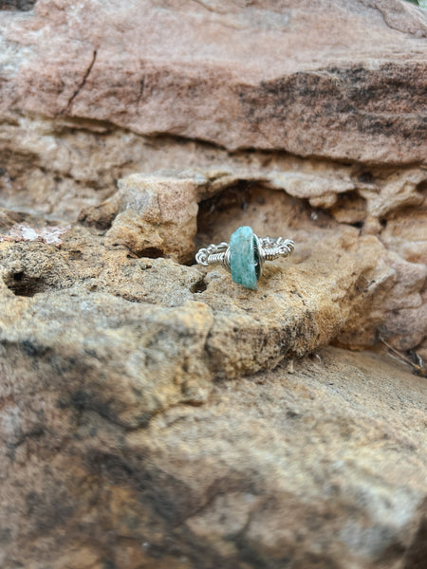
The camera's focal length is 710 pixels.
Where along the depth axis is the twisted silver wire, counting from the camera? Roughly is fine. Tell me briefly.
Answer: Somewhere near 156 mm.
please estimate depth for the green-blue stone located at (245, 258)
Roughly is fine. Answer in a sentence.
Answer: It's roughly 148 mm from the lens.
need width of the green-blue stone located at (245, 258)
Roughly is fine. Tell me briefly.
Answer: Around 6 mm, I'd say.
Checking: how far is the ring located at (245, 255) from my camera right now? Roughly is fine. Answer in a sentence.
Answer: The depth is 148 mm.
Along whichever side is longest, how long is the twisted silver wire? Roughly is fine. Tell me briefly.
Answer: Approximately 22 mm.
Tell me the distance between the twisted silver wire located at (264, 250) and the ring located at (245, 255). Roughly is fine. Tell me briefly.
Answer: Just about 10 mm.
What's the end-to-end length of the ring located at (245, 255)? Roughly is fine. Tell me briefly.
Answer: Estimated 20 mm.
